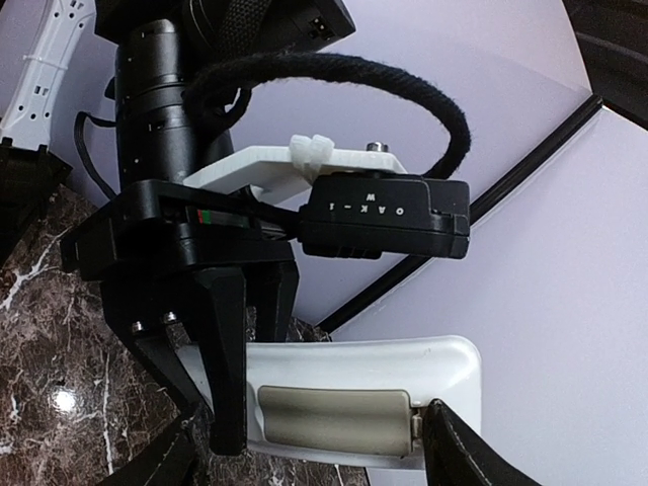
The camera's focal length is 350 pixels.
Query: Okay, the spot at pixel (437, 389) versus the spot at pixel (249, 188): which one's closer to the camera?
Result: the spot at pixel (437, 389)
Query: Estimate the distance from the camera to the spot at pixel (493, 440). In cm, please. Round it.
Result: approx. 50 cm
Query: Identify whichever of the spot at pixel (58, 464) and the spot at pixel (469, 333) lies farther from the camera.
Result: the spot at pixel (469, 333)
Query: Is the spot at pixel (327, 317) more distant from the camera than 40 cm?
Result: yes
